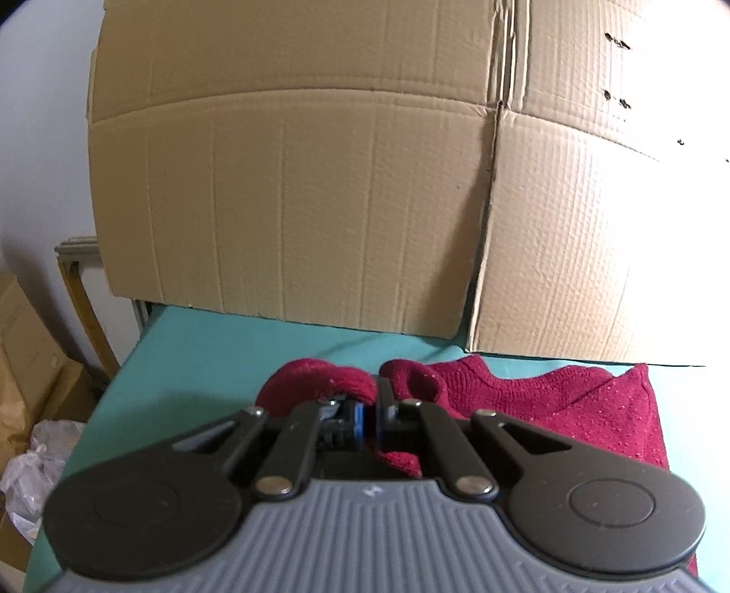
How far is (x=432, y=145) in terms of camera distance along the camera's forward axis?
27.2 centimetres

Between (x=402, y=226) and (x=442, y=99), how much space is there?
0.405ft

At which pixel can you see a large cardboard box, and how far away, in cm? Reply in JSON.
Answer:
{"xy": [319, 182], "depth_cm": 29.5}

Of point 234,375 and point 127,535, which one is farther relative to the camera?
point 234,375

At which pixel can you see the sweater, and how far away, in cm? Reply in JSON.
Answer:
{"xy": [524, 402], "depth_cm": 28.5}

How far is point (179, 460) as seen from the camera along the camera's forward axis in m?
0.061

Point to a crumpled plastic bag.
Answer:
(32, 470)

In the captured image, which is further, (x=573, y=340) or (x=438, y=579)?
(x=573, y=340)

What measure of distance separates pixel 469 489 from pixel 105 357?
81.8cm

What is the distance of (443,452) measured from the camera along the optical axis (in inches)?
2.75

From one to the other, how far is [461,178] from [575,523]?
286mm

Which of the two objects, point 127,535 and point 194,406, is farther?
point 194,406

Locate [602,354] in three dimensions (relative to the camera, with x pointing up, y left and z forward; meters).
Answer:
(-0.063, -0.270, 0.328)

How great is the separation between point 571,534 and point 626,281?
355mm

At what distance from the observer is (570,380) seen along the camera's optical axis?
0.976 ft

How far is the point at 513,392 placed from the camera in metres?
0.293

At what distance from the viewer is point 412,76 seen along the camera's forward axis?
9.67 inches

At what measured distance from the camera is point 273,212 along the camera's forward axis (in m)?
0.310

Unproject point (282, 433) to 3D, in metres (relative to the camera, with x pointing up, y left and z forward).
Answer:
(-0.033, 0.022, 0.078)

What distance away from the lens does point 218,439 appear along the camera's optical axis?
76mm
